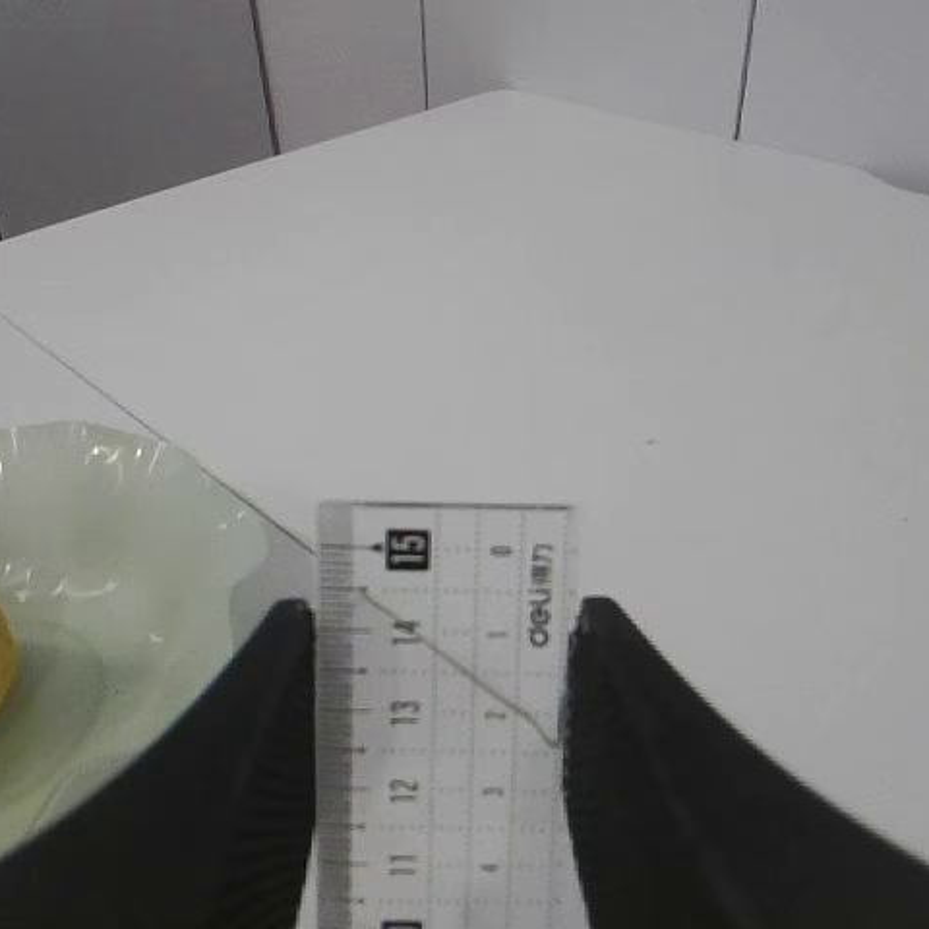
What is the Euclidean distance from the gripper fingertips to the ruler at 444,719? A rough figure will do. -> 1 cm.
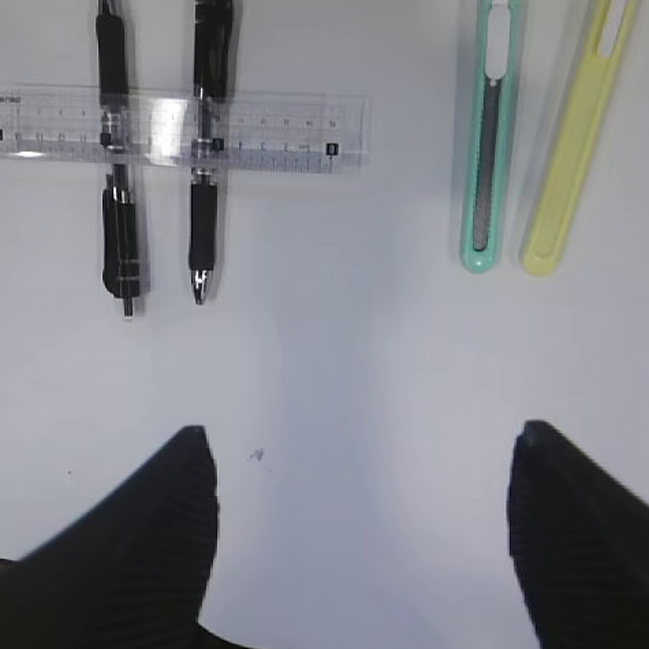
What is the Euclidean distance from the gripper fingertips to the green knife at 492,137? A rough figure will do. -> 20 cm.
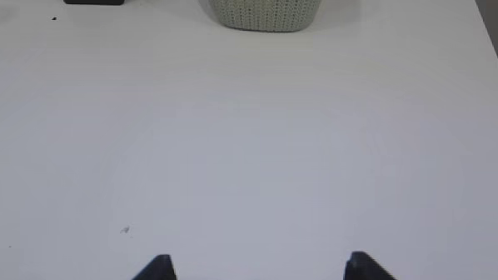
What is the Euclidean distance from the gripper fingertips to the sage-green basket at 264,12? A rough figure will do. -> 41 cm.
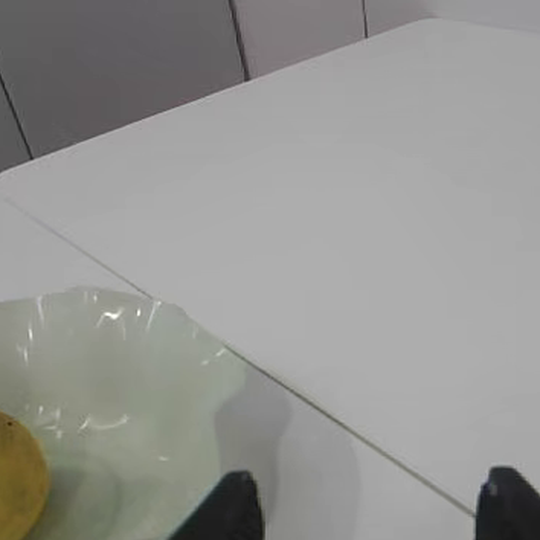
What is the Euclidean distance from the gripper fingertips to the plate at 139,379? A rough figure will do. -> 28 cm.
